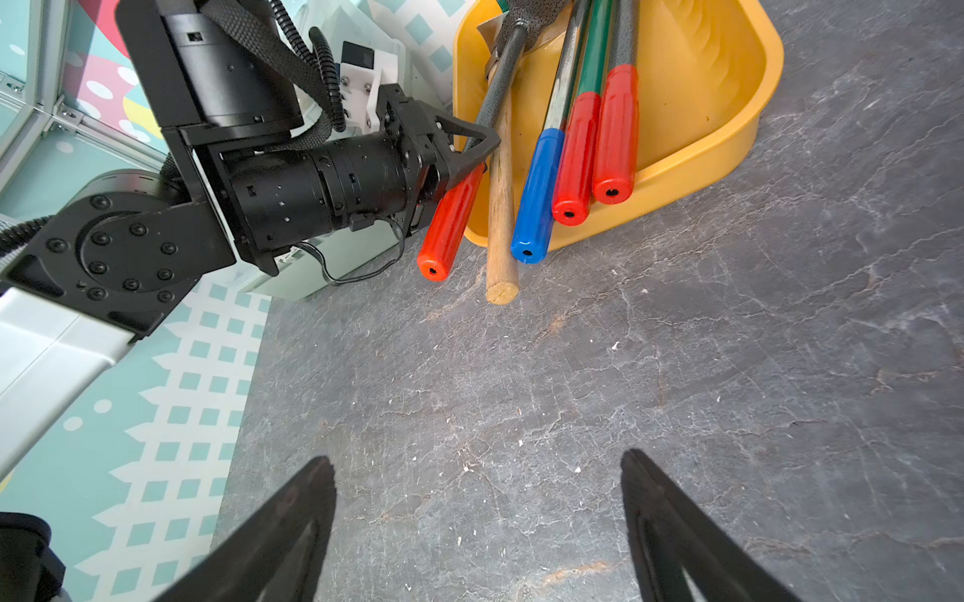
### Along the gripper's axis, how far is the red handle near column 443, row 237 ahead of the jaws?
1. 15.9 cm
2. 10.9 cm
1

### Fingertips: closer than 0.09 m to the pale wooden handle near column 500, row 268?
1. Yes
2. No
2

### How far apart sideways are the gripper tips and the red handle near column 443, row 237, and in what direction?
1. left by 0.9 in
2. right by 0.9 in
1

